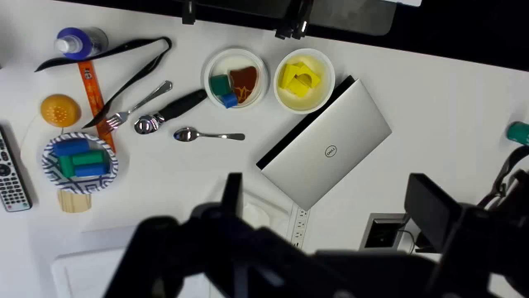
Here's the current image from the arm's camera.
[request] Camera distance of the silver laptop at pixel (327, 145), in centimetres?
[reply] Somewhere near 81 centimetres.
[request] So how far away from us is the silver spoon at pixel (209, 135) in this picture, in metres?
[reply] The silver spoon at pixel (209, 135) sits about 0.77 metres away.
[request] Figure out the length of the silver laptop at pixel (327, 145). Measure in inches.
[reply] Looks like 13 inches.
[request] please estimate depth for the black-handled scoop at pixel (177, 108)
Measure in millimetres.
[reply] Looks like 697 millimetres.
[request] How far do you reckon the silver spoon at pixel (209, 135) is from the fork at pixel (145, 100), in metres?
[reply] It comes to 0.17 metres.
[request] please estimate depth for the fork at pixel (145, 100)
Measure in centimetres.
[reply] Around 69 centimetres.
